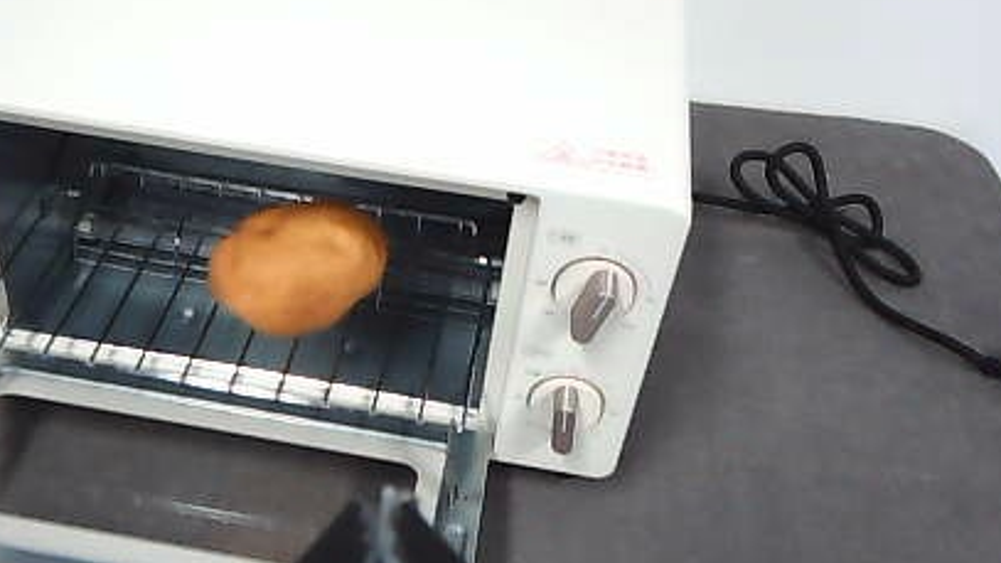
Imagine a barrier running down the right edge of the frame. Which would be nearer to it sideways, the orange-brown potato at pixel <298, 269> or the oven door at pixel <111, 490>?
The orange-brown potato.

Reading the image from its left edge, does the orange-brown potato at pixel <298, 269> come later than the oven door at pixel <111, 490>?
Yes.

